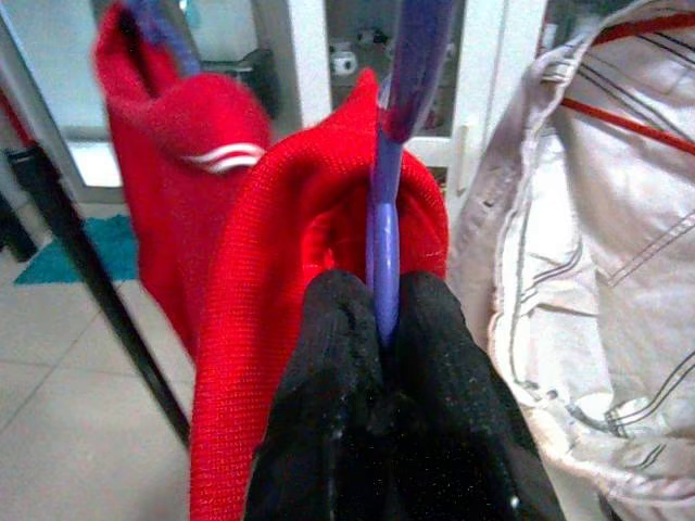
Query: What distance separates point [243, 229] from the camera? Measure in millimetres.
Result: Roughly 104 millimetres from the viewpoint.
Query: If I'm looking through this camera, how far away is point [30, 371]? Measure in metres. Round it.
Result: About 1.00 metres from the camera.
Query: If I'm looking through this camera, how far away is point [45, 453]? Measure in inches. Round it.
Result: Close to 34 inches.
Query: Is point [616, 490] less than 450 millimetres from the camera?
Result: yes
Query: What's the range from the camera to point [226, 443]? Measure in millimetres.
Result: I'd say 98 millimetres.
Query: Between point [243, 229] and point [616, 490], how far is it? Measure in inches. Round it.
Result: Roughly 14 inches.
